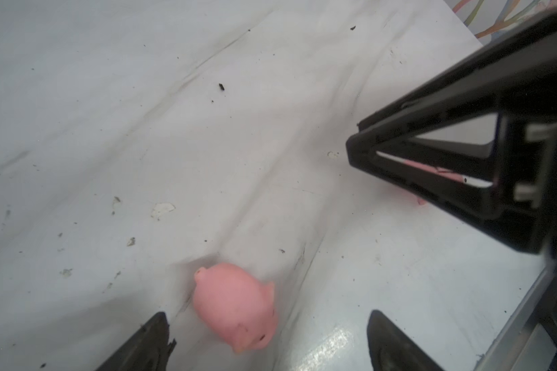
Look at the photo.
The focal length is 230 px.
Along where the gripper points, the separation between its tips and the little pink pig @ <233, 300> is 1.5 cm.
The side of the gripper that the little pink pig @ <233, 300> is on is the left.
